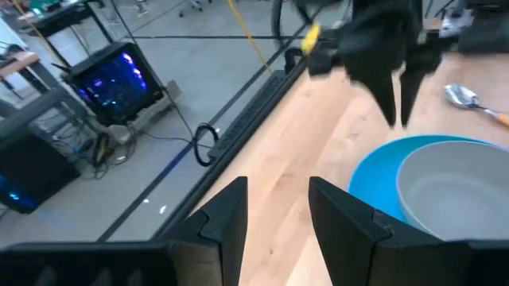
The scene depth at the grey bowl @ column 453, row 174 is 35.8 cm.
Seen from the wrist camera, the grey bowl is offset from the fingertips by 26.6 cm to the right.
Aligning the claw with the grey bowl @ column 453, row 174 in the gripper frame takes 26.6 cm to the right and 10.5 cm down.
